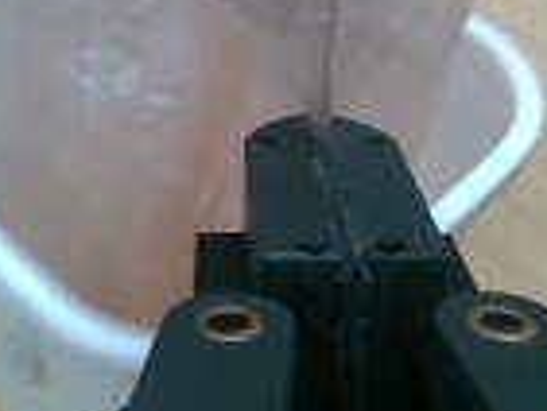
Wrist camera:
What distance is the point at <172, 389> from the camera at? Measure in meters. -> About 0.065 m
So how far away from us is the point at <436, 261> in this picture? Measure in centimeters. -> About 8.2 cm
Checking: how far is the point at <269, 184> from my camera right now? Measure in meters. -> About 0.097 m
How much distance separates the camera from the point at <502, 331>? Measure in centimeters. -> About 7.4 cm
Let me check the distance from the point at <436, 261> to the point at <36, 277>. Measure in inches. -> About 2.9 in
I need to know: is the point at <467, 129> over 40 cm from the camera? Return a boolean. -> False
